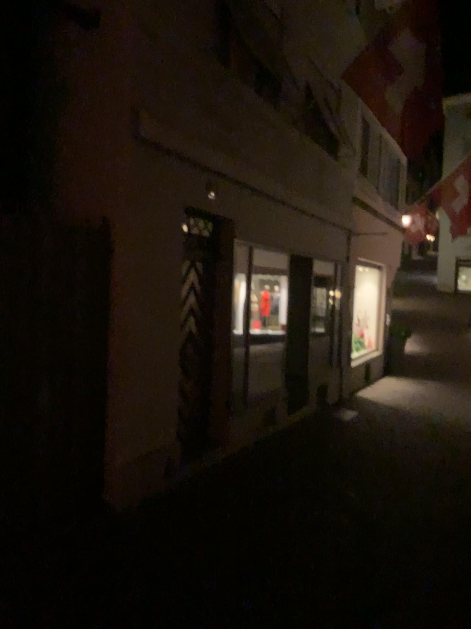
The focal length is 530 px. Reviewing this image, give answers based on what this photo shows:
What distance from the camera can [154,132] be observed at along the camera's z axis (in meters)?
4.12

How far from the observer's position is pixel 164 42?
427cm

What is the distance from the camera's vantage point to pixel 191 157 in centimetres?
457

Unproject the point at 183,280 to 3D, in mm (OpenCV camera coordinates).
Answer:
(-453, -246, 4730)

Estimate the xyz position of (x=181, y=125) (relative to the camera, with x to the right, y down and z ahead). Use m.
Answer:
(-0.45, -1.53, 4.45)

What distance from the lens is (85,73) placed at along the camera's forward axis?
4020 mm

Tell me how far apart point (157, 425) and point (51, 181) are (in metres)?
2.15

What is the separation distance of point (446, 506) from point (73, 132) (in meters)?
4.36

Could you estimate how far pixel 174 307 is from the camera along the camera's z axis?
15.1 feet

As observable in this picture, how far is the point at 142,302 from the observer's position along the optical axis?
4129 mm

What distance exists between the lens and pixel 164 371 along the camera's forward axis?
452cm

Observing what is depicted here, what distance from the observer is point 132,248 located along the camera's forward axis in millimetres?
3971

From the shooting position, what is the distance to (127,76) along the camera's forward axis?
152 inches

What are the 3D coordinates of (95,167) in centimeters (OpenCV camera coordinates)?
(-105, -106, 400)
